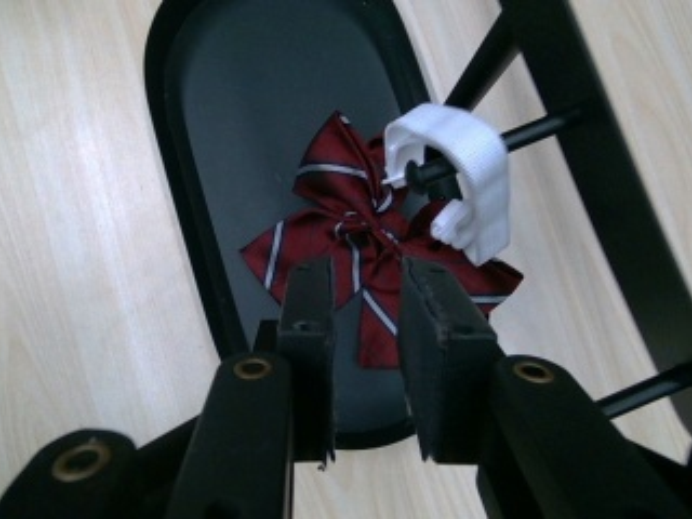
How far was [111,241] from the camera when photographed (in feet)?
0.933

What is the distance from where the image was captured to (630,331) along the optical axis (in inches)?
11.76

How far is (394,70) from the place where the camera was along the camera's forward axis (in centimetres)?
29.6

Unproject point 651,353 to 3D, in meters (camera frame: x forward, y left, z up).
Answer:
(0.123, -0.078, -0.024)

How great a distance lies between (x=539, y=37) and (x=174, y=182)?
23.1 centimetres

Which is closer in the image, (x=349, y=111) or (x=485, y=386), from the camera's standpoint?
(x=485, y=386)

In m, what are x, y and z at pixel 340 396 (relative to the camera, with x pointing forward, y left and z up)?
(0.283, 0.004, -0.083)

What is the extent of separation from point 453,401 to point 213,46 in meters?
0.287

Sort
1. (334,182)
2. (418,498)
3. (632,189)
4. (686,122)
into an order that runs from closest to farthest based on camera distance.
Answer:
1. (632,189)
2. (334,182)
3. (418,498)
4. (686,122)

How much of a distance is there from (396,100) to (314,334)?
251 mm

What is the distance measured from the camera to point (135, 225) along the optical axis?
286 millimetres

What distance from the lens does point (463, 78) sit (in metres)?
0.174

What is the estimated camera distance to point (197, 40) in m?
0.293

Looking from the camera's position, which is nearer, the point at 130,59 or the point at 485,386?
the point at 485,386

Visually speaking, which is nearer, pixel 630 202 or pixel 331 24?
pixel 630 202

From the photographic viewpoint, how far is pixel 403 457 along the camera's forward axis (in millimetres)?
285

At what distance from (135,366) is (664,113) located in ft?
1.211

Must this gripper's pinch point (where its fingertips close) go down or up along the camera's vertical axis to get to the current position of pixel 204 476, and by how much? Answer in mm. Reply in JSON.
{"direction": "down", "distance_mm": 17}

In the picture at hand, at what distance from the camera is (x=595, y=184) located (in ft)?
0.385

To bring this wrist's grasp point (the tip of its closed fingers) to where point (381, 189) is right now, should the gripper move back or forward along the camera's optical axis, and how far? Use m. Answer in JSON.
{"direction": "forward", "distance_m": 0.132}

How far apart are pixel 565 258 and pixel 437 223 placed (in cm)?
18.4

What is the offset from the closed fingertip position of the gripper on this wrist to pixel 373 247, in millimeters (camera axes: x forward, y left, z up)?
(154, -13, 13)

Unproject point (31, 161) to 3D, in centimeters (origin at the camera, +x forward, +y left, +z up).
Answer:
(28.5, 19.9, 6.2)

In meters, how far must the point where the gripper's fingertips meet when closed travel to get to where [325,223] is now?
0.167

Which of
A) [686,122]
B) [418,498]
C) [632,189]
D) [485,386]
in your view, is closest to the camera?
[485,386]

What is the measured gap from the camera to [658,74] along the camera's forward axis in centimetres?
31.2

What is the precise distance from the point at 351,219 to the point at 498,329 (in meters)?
0.117
